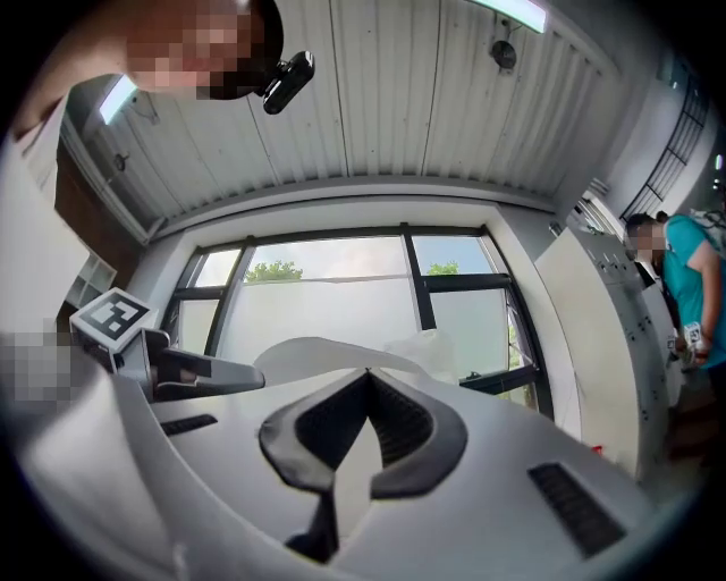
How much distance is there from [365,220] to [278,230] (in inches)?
37.47

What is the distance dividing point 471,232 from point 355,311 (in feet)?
4.932

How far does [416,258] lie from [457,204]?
0.701 metres

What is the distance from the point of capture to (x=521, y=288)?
46.26 inches

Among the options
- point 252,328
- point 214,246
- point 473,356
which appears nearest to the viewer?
point 473,356

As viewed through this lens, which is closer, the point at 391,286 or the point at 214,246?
the point at 391,286

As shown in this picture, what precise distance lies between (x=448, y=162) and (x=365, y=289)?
1453 millimetres

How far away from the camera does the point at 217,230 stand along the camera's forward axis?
1.585 m

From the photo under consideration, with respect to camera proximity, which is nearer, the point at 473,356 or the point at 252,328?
the point at 473,356

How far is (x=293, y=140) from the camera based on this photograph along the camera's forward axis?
1.156 m

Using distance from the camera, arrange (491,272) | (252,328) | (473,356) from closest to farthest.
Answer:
1. (473,356)
2. (252,328)
3. (491,272)

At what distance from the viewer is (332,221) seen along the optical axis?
1.641m

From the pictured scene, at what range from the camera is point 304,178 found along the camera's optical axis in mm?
1499

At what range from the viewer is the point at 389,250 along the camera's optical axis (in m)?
1.594

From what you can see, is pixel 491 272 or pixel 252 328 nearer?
pixel 252 328

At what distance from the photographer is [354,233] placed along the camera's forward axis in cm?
169.9

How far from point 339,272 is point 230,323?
3.595 ft

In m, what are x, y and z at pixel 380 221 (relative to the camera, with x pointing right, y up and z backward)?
(0.132, 0.653, -1.649)

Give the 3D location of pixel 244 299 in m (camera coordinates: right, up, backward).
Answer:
(-1.143, -0.108, -1.402)

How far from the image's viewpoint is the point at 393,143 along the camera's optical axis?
1235mm

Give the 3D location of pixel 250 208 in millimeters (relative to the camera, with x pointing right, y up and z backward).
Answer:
(-1234, 835, -1516)

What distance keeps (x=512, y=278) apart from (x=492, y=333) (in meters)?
0.534

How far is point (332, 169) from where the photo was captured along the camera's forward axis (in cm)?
144.2
